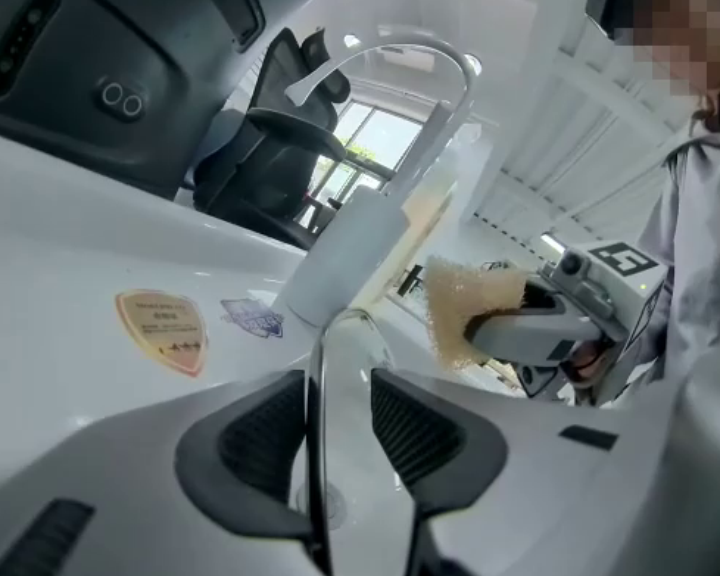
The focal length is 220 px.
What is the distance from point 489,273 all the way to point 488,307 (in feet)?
0.063

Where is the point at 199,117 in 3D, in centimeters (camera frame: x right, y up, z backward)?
(-20.8, 21.9, -19.5)

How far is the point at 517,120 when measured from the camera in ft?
4.937

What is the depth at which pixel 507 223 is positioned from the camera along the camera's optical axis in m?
3.710

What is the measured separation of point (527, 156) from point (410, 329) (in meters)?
3.029

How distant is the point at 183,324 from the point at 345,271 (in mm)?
112

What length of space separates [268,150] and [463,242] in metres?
4.683

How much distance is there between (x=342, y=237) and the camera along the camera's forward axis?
0.522ft

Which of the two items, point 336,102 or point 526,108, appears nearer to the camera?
point 336,102

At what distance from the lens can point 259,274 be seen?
16.7cm

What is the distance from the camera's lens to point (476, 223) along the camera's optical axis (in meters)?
4.223

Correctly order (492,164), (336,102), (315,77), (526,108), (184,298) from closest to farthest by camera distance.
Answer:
(184,298)
(315,77)
(336,102)
(526,108)
(492,164)

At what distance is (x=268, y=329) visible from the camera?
0.126 m

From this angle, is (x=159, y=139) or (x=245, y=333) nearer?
(x=245, y=333)

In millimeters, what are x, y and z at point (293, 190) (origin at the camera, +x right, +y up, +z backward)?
(-277, 408, -848)

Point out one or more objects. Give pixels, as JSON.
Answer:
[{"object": "glass lid", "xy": [318, 376]}]

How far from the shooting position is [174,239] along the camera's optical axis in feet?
0.317

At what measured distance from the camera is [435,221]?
0.948 feet
